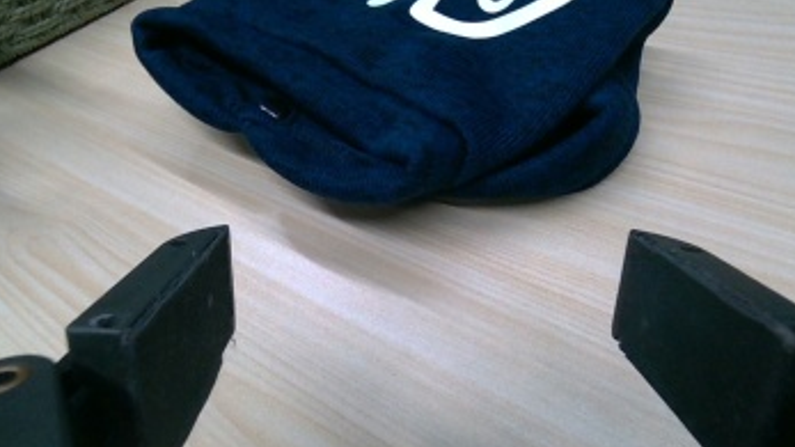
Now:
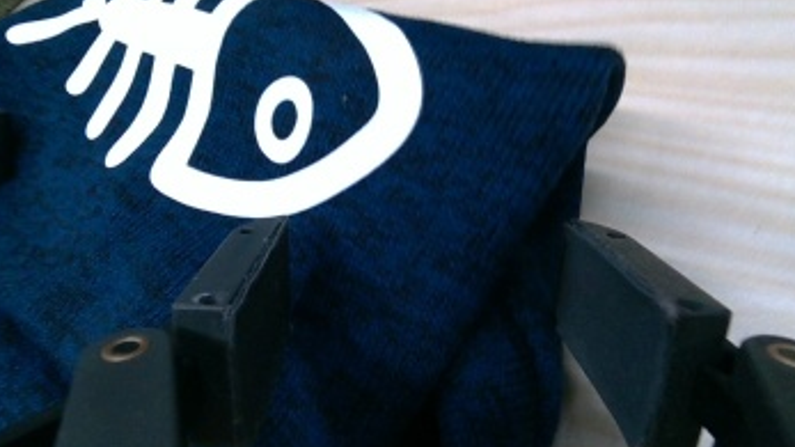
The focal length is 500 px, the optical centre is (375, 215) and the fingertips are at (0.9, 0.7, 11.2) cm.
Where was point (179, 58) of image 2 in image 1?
out of view
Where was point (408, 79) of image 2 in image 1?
out of view
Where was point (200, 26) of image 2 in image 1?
out of view
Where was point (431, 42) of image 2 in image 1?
out of view
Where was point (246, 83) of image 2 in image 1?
out of view
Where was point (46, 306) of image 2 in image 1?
[360, 52]
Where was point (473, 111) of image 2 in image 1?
out of view
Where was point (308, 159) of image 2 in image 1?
[514, 7]
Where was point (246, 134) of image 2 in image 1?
out of view
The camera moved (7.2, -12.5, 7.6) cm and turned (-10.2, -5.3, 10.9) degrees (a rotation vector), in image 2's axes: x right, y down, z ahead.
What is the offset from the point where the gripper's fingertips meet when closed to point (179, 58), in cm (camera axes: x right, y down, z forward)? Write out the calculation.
In image 1: out of view, so can't triangulate
Depth by eye: about 13.8 cm
Right of the camera = (x - centre x) * depth / focal length = (179 - 375) * 13.8 / 500 = -5.4 cm
Down from the camera = (y - centre y) * depth / focal length = (58 - 215) * 13.8 / 500 = -4.3 cm
Offset = (right, down, depth) - fingertips = (-5.4, -4.3, 13.8) - (0.9, 0.7, 11.2) = (-6.3, -5.0, 2.6) cm
Would closing now pinch that exact spot? no
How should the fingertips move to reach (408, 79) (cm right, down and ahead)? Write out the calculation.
In image 1: out of view, so can't triangulate
Depth by eye: about 10.4 cm
Right of the camera = (x - centre x) * depth / focal length = (408 - 375) * 10.4 / 500 = 0.7 cm
Down from the camera = (y - centre y) * depth / focal length = (79 - 215) * 10.4 / 500 = -2.8 cm
Offset = (right, down, depth) - fingertips = (0.7, -2.8, 10.4) - (0.9, 0.7, 11.2) = (-0.2, -3.5, -0.8) cm
Would closing now pinch that exact spot? no
